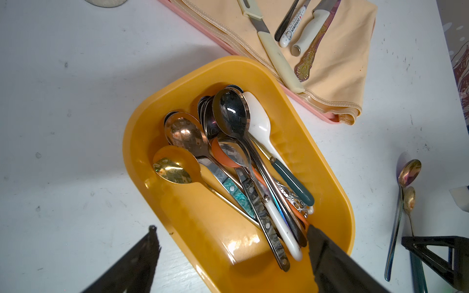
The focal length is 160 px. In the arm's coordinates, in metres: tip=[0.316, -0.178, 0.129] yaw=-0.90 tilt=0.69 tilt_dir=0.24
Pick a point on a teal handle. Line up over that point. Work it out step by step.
Teal handle: at (298, 188)
Where the gripper would land: (202, 201)
Error right in the image ≈ 0.124 m
Error up in the image ≈ 0.013 m
Image right, in the arm's axes = (cos(yaw), sin(yaw)) = (cos(-0.90), sin(-0.90)) = (0.622, -0.783)
Image up, in the arm's axes = (-sin(yaw), cos(yaw)) = (0.783, 0.622)
Move = error right × image right + error up × image up = 0.124 × (0.622, -0.783) + 0.013 × (0.783, 0.622) = (0.087, -0.089) m
Target = tip + move = (0.316, -0.178) + (0.087, -0.089) = (0.403, -0.267) m
Length of the move = √(0.087² + (-0.089)²) = 0.124 m
Already lined up (within 0.02 m)? 0.124 ≥ 0.02, so no
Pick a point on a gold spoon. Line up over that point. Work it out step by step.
Gold spoon: at (176, 166)
Where the gripper would land: (202, 201)
Error right in the image ≈ -0.032 m
Error up in the image ≈ 0.040 m
Image right, in the arm's axes = (cos(yaw), sin(yaw)) = (cos(-0.90), sin(-0.90)) = (0.622, -0.783)
Image up, in the arm's axes = (-sin(yaw), cos(yaw)) = (0.783, 0.622)
Move = error right × image right + error up × image up = -0.032 × (0.622, -0.783) + 0.040 × (0.783, 0.622) = (0.011, 0.050) m
Target = tip + move = (0.316, -0.178) + (0.011, 0.050) = (0.327, -0.128) m
Length of the move = √(0.011² + 0.050²) = 0.051 m
Already lined up (within 0.02 m)? 0.051 ≥ 0.02, so no
